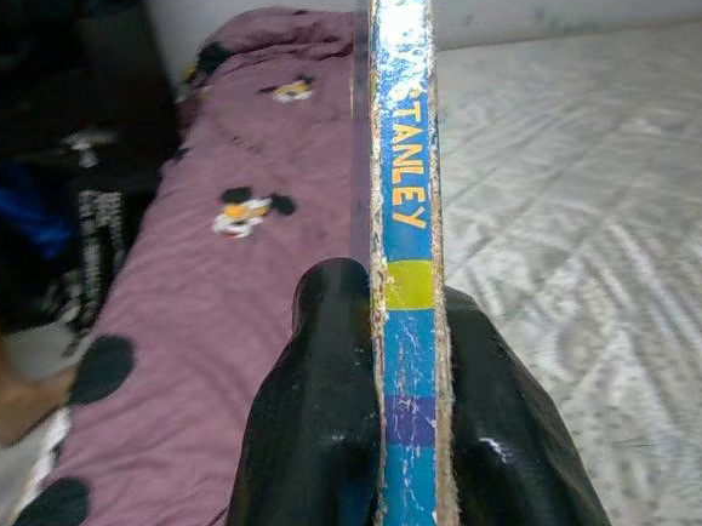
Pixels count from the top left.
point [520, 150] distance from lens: 32.2 inches
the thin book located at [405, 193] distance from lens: 2.8 inches
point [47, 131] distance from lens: 39.4 inches
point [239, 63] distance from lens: 46.2 inches
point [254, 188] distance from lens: 30.5 inches
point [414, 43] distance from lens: 3.2 inches
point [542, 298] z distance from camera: 21.9 inches
